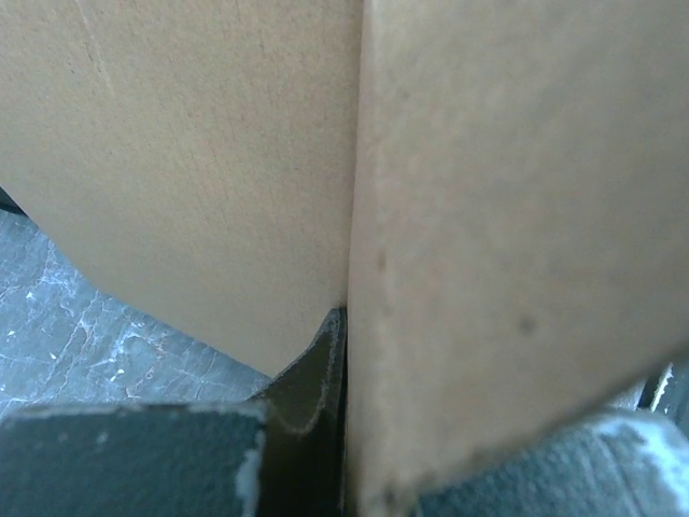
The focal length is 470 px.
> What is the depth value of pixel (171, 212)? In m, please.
about 0.158 meters
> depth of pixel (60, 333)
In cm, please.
about 29.8 centimeters
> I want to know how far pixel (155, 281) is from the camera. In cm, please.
about 22.7 centimeters
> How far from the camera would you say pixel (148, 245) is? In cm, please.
about 19.2 centimeters
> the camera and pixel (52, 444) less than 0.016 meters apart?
no
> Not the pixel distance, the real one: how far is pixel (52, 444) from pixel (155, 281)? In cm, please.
about 20.8 centimeters
